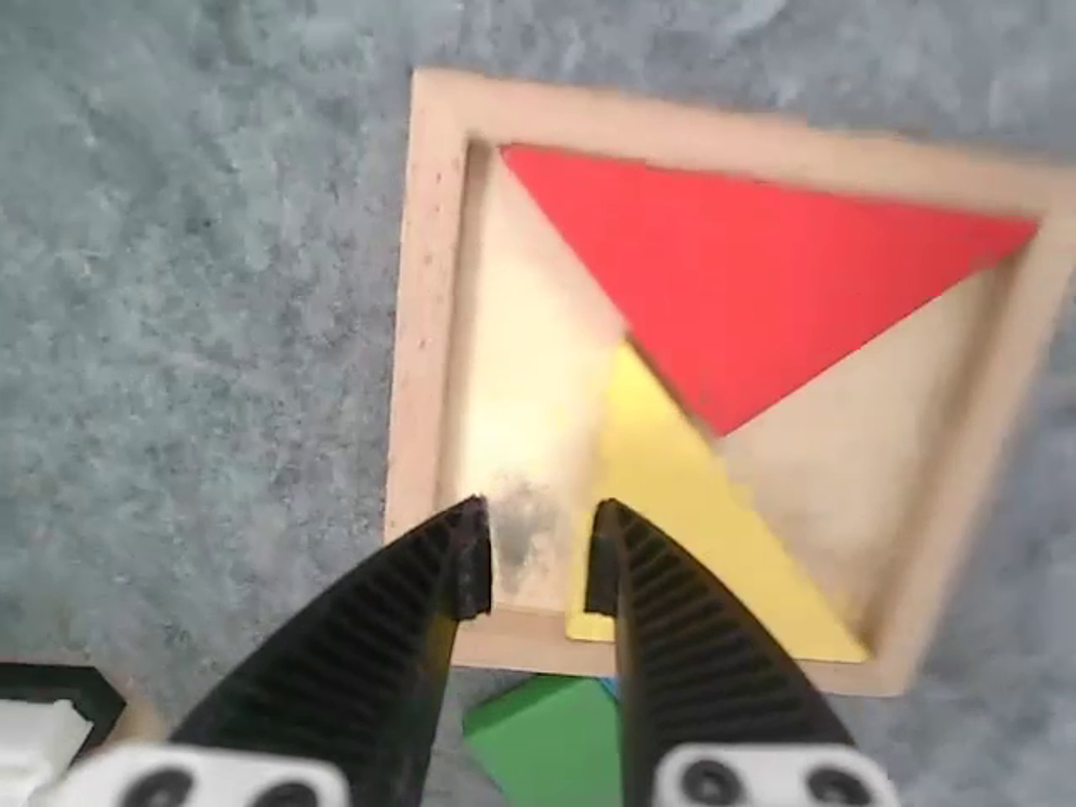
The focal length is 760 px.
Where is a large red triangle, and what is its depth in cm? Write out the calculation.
Pixel: (748, 284)
Edges: (733, 428), (769, 183)
Span in pixels = √((769 - 733)² + (428 - 183)²) = 248 px
True span ≈ 4.8 cm
Depth = focal length × true span / span in pixels = 760 × 4.8 / 248 = 14.7 cm
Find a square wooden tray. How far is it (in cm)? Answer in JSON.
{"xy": [495, 387], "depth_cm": 15.6}
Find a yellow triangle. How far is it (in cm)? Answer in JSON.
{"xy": [659, 466], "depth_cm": 16.1}
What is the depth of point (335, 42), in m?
0.134
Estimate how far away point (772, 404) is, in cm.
15.6
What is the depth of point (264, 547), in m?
0.169
